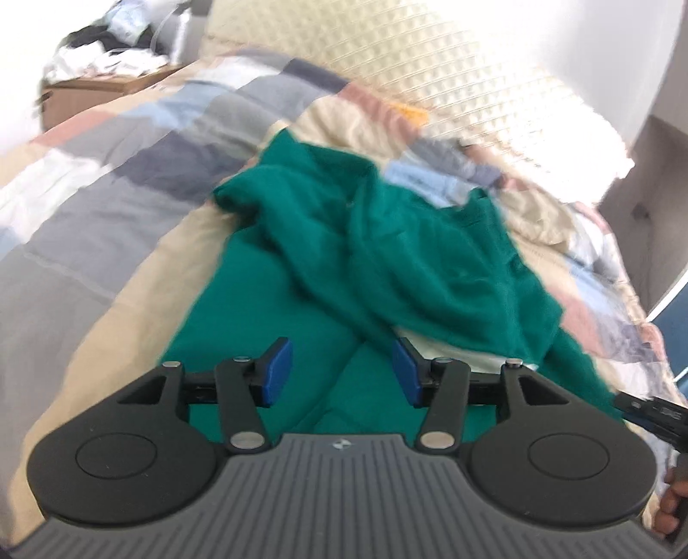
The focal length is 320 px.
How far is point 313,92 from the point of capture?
0.716 meters

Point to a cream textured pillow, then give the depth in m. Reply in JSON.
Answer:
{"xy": [387, 56], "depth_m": 0.887}

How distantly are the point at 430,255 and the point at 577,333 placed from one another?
0.391 metres

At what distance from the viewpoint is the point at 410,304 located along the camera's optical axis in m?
0.299

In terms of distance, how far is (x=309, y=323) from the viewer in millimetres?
298

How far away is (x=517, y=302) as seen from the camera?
42.7cm

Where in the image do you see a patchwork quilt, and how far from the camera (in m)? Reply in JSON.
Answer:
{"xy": [129, 180], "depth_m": 0.372}

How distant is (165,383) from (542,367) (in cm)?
43.4

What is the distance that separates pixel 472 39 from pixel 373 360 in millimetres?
1092

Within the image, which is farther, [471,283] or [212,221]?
[212,221]

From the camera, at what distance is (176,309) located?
0.889ft

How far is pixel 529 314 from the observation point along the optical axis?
41.0 centimetres

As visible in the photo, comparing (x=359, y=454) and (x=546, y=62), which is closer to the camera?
(x=359, y=454)

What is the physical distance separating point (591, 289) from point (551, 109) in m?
0.709

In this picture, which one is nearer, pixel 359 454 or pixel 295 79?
pixel 359 454

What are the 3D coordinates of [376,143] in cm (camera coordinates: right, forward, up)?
(6.9, 70.8, 29.4)

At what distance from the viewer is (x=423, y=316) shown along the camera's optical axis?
0.967 feet

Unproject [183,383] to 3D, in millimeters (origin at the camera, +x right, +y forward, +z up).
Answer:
(-50, 86, -34)

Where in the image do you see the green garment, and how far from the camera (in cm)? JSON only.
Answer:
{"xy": [387, 258], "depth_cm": 32.5}

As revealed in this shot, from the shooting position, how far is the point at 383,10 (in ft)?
2.604
